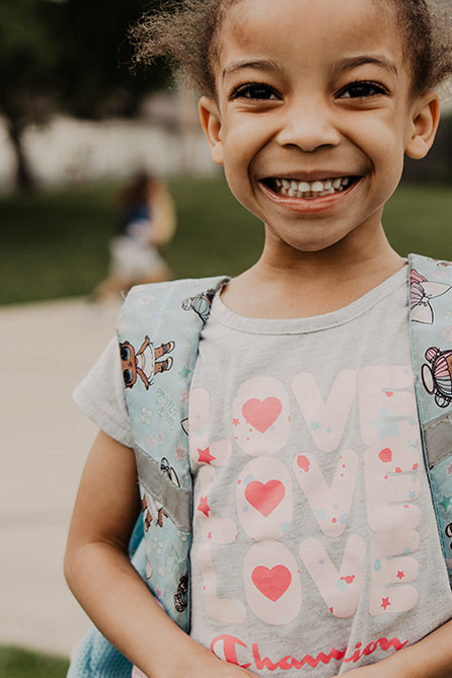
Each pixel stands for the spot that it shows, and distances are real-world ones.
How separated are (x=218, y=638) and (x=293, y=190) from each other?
1.58ft

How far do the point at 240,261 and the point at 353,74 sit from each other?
42.1ft

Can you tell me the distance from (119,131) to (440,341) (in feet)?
141

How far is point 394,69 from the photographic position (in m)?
1.32

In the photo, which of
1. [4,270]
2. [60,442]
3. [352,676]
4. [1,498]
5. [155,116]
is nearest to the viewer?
[352,676]

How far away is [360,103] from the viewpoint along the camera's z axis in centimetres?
131

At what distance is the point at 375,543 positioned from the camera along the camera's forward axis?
51.0 inches

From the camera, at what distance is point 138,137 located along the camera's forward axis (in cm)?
4401

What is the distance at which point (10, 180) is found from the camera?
34472 mm

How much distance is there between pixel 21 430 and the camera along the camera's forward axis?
6.24 meters

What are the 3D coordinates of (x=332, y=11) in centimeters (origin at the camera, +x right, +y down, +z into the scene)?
(11, -33, 129)

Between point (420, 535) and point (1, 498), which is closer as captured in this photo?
point (420, 535)

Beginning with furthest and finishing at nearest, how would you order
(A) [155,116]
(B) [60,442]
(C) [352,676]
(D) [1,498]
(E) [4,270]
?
(A) [155,116], (E) [4,270], (B) [60,442], (D) [1,498], (C) [352,676]

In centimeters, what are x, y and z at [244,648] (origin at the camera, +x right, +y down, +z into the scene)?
(2, 33, 134)

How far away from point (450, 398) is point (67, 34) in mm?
17409

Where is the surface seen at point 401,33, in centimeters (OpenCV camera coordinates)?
(18, -32, 133)

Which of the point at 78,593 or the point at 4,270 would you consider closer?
the point at 78,593

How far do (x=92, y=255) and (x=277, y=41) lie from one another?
1447 cm

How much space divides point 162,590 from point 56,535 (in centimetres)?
327

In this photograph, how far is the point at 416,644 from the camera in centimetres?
129

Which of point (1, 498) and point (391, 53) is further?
point (1, 498)

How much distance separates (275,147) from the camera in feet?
4.28

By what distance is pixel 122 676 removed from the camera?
1548 mm
